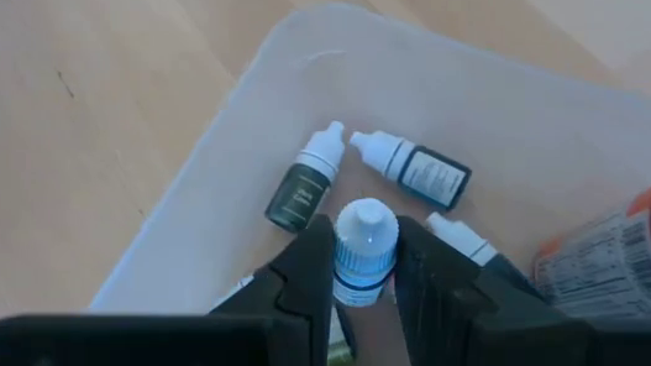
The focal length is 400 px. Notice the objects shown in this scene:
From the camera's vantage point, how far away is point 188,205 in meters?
0.179

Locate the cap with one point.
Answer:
(367, 231)

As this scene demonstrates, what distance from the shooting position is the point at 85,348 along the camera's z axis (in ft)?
0.115

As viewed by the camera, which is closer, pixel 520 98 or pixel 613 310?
pixel 613 310

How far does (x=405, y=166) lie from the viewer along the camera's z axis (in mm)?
155

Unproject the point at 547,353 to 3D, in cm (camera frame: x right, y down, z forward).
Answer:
(2.3, 1.8, 4.1)

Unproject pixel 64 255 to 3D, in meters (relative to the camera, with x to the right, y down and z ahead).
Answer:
(-0.116, 0.032, 0.176)

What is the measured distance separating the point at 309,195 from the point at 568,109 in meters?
0.123

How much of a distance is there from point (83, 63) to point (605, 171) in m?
0.262

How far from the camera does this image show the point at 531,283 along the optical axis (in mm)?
152

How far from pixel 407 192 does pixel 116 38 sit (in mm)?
182

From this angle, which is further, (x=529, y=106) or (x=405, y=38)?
(x=405, y=38)

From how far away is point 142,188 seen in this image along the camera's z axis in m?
0.184

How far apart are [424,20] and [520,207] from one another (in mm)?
106

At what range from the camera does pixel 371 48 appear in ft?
0.653

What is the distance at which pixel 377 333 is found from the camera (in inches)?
5.98

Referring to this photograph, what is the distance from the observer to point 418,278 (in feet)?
0.263

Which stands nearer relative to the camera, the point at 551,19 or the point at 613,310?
the point at 613,310
